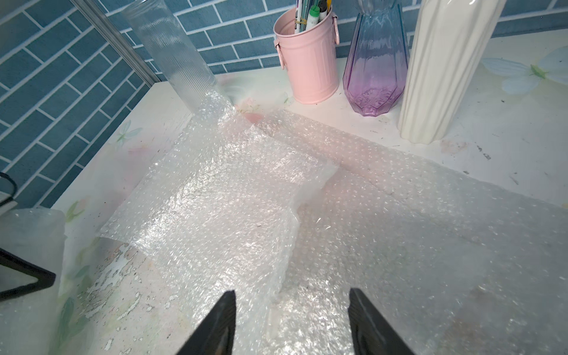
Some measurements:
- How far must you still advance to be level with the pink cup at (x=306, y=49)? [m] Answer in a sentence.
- Along the tool axis, the pink cup at (x=306, y=49) sits beyond the tool tip by 0.293 m.
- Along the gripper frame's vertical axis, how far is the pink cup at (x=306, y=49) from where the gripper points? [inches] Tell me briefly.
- You'd move 4.8 in up.
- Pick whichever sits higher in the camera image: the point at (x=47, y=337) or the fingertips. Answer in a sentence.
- The fingertips are higher in the camera image.
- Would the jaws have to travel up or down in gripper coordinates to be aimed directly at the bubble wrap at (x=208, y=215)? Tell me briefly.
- Shift down.
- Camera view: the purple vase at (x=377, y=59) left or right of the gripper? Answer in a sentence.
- With respect to the fingers, the purple vase at (x=377, y=59) is located on the right.
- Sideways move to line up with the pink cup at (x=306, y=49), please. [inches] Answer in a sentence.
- The off-center distance of the pink cup at (x=306, y=49) from the gripper centerline is 1.1 in to the right.
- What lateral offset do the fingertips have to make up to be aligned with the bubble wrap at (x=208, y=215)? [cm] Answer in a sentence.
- The arm's lateral step to align the jaws with the bubble wrap at (x=208, y=215) is 12.8 cm to the left.
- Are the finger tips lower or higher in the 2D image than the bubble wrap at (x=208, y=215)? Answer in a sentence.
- The finger tips are lower in the 2D image.
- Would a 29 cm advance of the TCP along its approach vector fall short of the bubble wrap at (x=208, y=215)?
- No
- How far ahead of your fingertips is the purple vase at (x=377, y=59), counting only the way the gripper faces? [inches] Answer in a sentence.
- Looking down the gripper's axis, the fingertips are behind the purple vase at (x=377, y=59) by 9.3 in.
